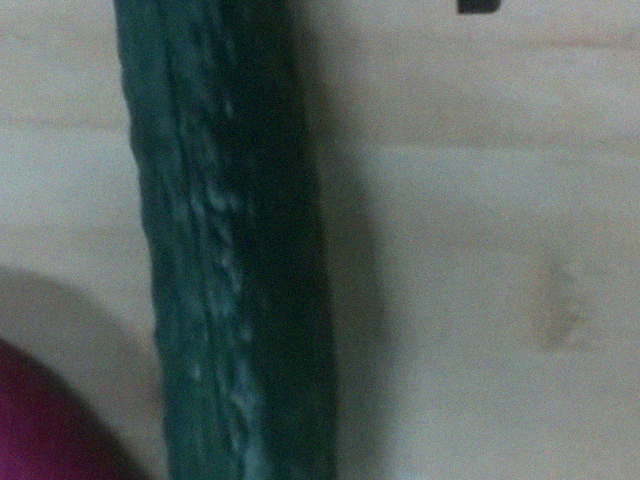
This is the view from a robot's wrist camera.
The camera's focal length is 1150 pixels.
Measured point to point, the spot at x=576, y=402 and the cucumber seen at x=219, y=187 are 10 cm apart.
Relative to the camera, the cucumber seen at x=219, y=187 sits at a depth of 24 cm.
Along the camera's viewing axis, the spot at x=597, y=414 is 27 cm out.
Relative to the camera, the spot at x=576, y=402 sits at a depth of 27 cm.
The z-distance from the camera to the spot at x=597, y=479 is 27 cm.
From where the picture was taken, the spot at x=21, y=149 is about 28 cm away.
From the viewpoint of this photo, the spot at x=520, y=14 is 26 cm away.
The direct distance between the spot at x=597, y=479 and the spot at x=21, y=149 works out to 16 cm.
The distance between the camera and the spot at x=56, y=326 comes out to 29 cm.
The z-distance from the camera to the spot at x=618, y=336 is 27 cm.
